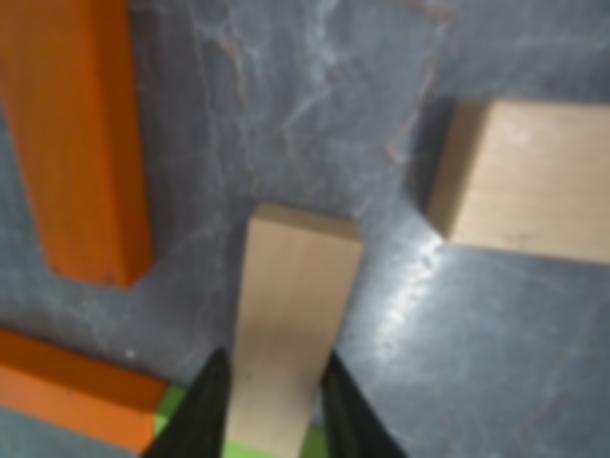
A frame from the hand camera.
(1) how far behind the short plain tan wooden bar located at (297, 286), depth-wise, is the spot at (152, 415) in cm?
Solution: Roughly 2.6 cm.
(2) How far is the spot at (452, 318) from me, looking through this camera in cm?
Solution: Roughly 9.3 cm.
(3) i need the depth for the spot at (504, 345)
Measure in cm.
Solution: Roughly 9.7 cm.
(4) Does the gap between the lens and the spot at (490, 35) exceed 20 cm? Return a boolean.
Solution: False
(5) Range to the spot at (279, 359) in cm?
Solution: Roughly 8.0 cm.
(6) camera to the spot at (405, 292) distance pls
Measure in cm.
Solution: Roughly 9.0 cm.
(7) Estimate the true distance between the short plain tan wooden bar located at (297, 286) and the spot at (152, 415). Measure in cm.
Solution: Roughly 8.4 cm.
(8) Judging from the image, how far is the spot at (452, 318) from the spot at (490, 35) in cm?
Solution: Roughly 7.7 cm.
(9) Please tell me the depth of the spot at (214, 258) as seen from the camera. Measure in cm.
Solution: Roughly 8.6 cm.
